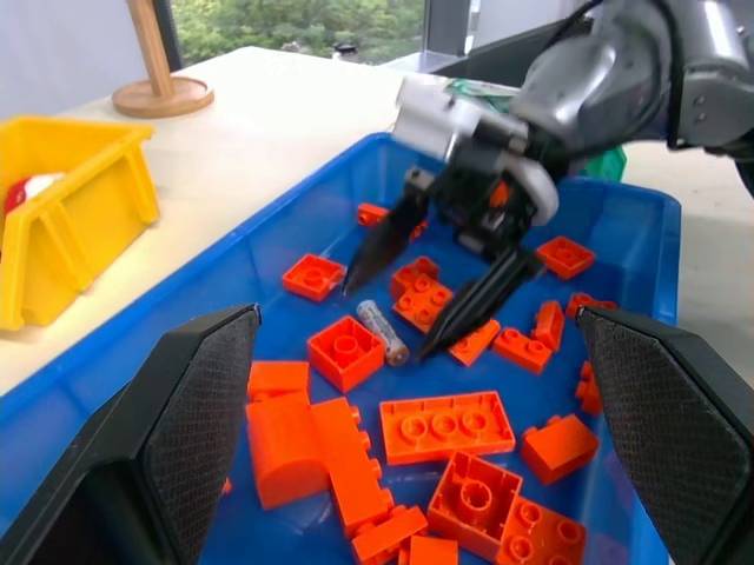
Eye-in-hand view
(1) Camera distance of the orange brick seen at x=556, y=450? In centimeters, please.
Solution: about 20.7 cm
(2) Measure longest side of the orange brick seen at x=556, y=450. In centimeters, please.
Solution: about 3.3 cm
